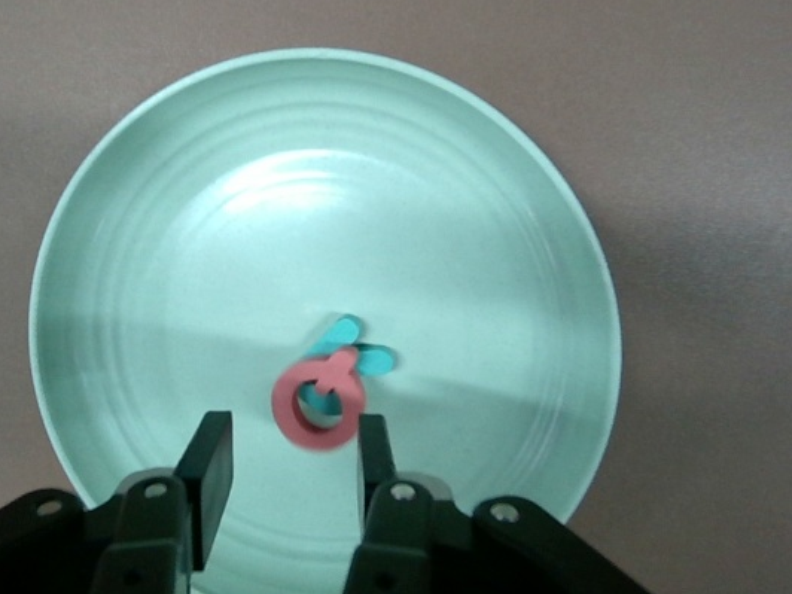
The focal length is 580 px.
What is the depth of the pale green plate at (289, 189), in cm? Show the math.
Real size ≈ 19.5 cm
Edge pixels: (41, 407), (590, 226)
Size in pixels = √((590 − 41)² + (407 − 226)²) = 578 px
Distance from the camera = focal length × real size / size in pixels = 580 × 19.5 / 578 = 19.6 cm
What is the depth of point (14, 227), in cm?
23.0
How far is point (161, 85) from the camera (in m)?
0.22
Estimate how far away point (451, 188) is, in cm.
19.9
